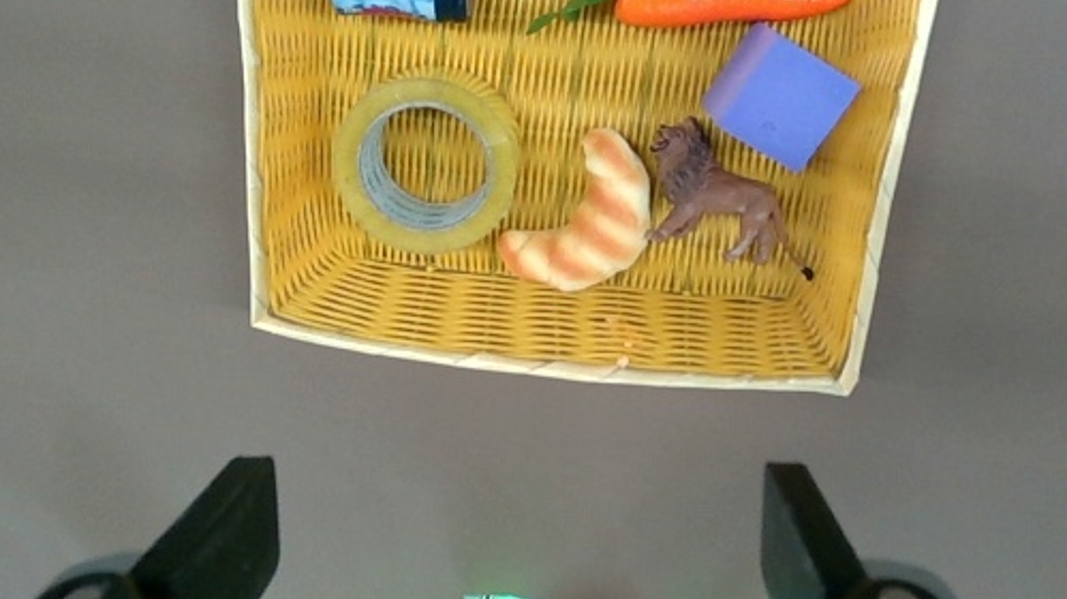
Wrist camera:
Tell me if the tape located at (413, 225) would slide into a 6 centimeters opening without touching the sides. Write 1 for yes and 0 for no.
0
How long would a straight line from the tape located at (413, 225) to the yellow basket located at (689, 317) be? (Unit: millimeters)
194
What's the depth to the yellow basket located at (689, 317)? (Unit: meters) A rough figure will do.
0.56
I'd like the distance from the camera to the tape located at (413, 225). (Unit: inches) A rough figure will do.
21
